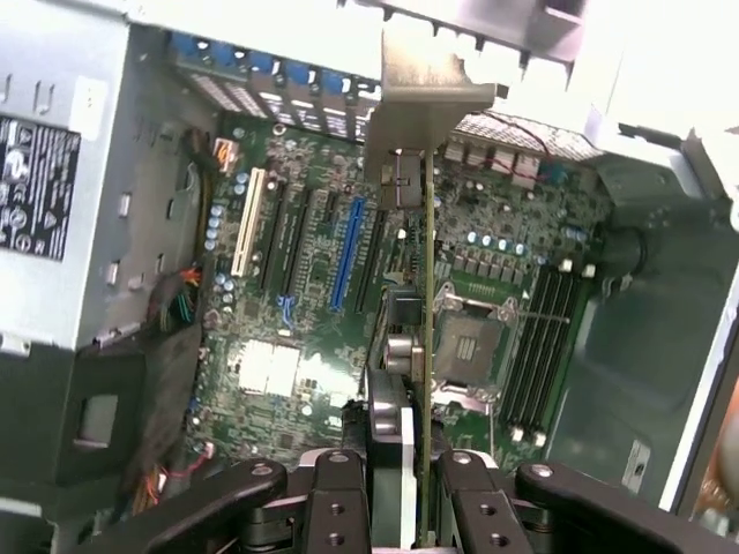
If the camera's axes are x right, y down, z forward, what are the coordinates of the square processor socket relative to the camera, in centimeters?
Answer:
[8.5, 4.8, 38.2]
